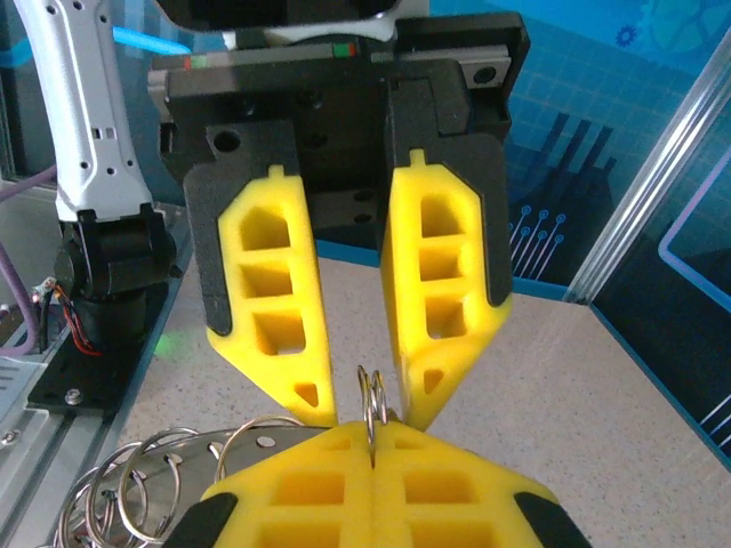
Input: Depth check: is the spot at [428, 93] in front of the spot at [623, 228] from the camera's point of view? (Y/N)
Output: Y
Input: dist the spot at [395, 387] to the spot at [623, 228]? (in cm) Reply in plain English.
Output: It's about 57.9 centimeters.
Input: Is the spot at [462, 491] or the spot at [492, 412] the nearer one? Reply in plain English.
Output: It's the spot at [462, 491].
